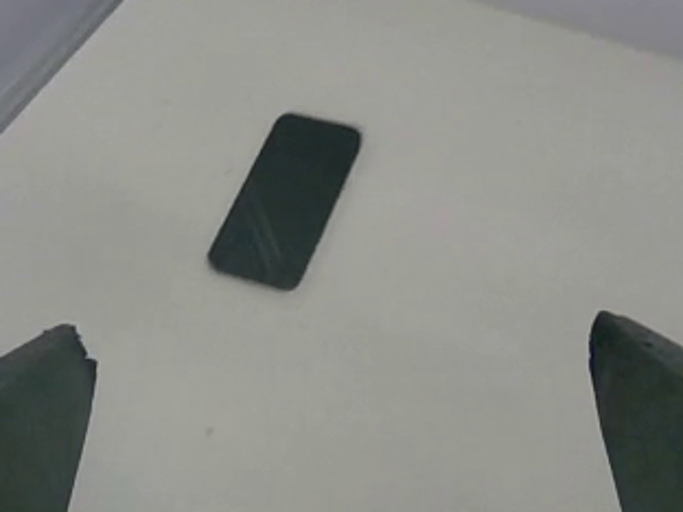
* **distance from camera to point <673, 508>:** 4.5 inches
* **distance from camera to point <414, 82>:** 27.0 inches
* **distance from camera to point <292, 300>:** 23.1 inches
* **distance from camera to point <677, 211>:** 23.7 inches
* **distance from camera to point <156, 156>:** 26.2 inches
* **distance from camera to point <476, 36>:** 27.9 inches
